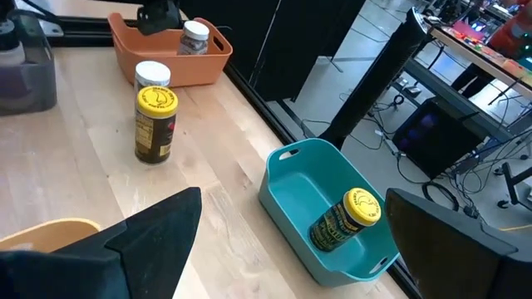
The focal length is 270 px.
<question>Tell me the width of the white-lidded jar @ (194, 44) in the real world. I need it in cm.</question>
<answer>approx. 4.6 centimeters</answer>
<question>Compute the depth of the yellow-lidded spice jar @ (353, 214) in camera coordinates. I need it in cm.</question>
<answer>approx. 32.8 centimeters</answer>
<question>Q: distance between the orange bin @ (196, 70) and the yellow-lidded spice jar @ (353, 214)? I need it in cm.</question>
<answer>approx. 38.1 centimeters</answer>
